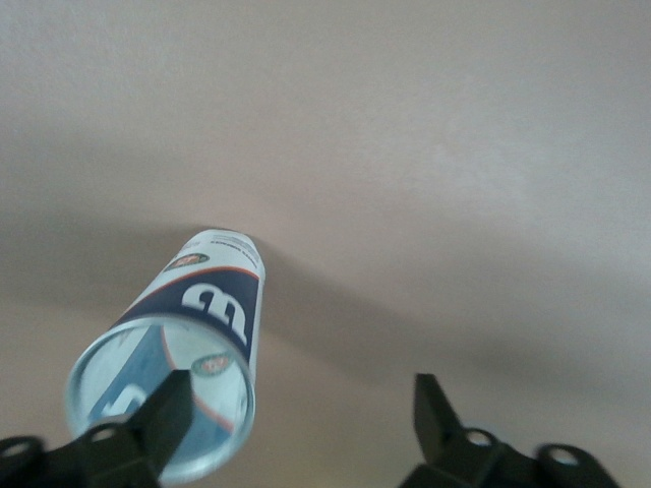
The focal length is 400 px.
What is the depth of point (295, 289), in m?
0.374
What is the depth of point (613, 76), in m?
0.362
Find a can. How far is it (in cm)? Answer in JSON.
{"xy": [193, 320], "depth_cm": 16.5}
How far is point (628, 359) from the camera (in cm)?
44.2
